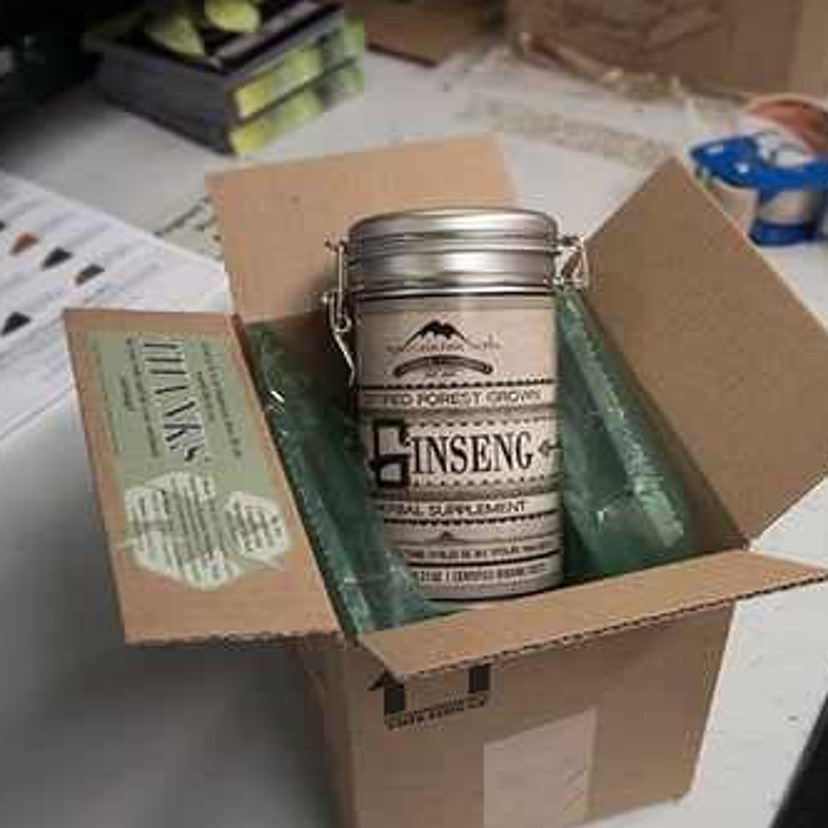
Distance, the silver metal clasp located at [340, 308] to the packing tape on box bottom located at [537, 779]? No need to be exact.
8 in
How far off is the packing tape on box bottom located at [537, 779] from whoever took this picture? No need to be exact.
24 in
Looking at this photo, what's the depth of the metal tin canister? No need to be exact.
24 in
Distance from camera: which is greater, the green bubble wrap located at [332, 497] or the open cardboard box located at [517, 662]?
the green bubble wrap
